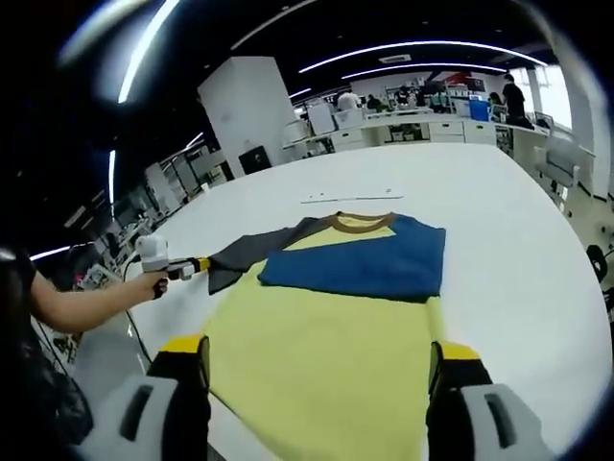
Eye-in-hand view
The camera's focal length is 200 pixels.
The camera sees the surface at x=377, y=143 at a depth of 251 centimetres.
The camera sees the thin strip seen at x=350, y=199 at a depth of 52 centimetres.
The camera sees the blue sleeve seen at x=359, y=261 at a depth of 31 centimetres.
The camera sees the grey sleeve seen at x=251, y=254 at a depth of 43 centimetres.
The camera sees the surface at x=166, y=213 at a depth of 461 centimetres.
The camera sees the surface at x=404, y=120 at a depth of 191 centimetres.
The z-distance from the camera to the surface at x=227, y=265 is 42 centimetres.
